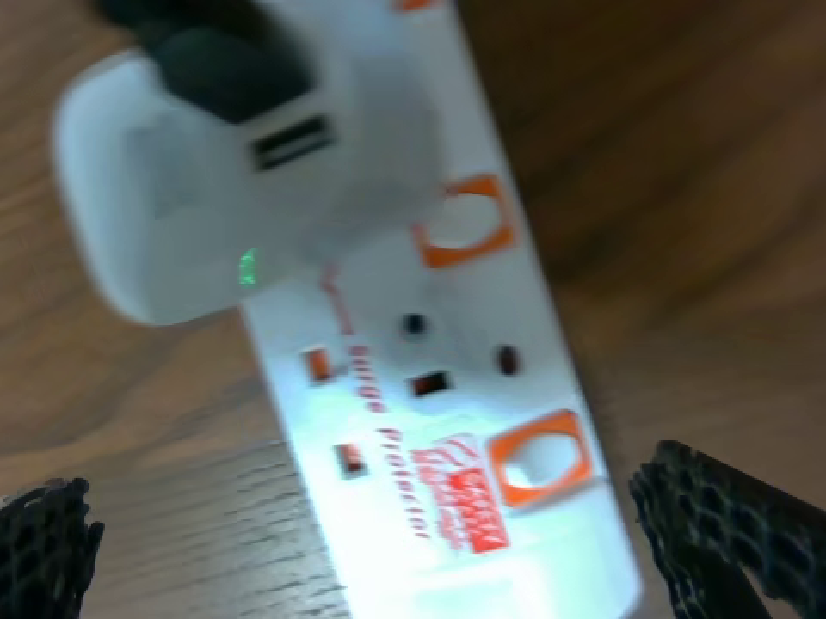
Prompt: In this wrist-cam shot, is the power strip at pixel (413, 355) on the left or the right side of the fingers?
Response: Right.

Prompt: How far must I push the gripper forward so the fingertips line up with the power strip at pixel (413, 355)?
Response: 36 mm.

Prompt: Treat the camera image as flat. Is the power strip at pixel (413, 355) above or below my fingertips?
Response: Above.

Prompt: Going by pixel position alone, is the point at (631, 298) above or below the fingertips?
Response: Above.

